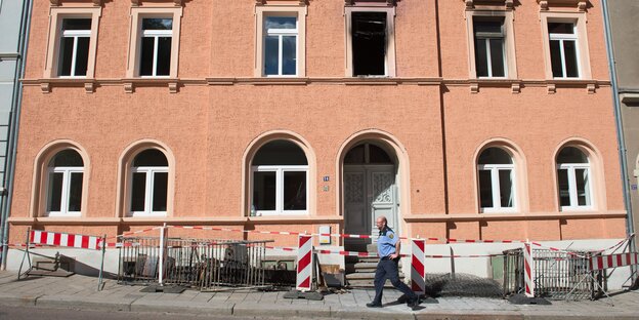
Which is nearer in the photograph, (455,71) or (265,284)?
(265,284)

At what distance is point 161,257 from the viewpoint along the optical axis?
881cm

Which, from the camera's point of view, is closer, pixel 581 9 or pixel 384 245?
pixel 384 245

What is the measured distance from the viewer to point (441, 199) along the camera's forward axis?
1080cm

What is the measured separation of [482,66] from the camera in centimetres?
1189

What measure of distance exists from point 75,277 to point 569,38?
14.3m

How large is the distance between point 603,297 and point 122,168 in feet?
38.1

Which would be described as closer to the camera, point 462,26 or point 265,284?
point 265,284

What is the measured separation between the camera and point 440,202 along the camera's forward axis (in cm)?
1079

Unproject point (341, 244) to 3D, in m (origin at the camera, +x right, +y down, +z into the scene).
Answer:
(0.54, 2.07, 10.56)

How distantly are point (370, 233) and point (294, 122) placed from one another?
11.5ft

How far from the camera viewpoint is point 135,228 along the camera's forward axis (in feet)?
35.1

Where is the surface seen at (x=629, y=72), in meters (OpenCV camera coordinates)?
(8.43, -2.38, 11.71)

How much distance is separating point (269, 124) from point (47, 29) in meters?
6.42

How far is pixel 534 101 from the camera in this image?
11492 mm

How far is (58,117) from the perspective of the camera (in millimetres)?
11031

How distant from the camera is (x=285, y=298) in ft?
27.0

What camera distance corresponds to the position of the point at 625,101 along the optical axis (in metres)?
11.6

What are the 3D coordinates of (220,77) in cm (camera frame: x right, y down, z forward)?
(-251, -210, 1095)

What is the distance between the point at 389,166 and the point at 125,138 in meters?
6.90

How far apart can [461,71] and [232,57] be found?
6.04 m
